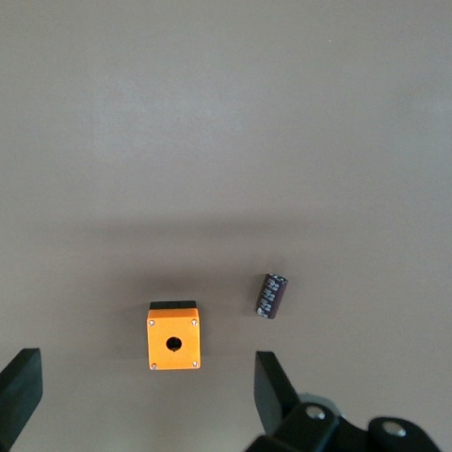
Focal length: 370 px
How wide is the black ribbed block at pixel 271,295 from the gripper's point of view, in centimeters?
Best guess: 3.2 cm.
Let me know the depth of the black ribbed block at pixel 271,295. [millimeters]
Roughly 534 mm.
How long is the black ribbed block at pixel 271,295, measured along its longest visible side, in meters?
Approximately 0.067 m.
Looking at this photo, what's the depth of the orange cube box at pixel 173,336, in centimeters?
Looks like 50.4 cm.
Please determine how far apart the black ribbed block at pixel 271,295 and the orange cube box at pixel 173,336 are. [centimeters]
Looks like 15.5 cm.
